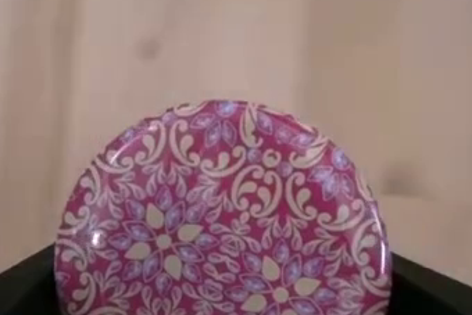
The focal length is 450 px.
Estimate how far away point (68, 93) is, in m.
0.174
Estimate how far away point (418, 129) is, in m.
0.198
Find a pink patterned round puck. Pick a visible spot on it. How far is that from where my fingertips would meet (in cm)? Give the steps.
Where the fingertips would meet: pixel (219, 258), depth ≈ 10.9 cm
Pink patterned round puck: pixel (222, 265), depth ≈ 7.8 cm
Ahead = object depth - fingertip depth = 7.8 - 10.9 = -3.1 cm
Right of the fingertips ≈ -0.2 cm
Down from the fingertips ≈ -0.4 cm
Distance = √(ahead² + right² + down²) = √((-3.1)² + (-0.2)² + (-0.4)²) = 3.1 cm
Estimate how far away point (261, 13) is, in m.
0.186
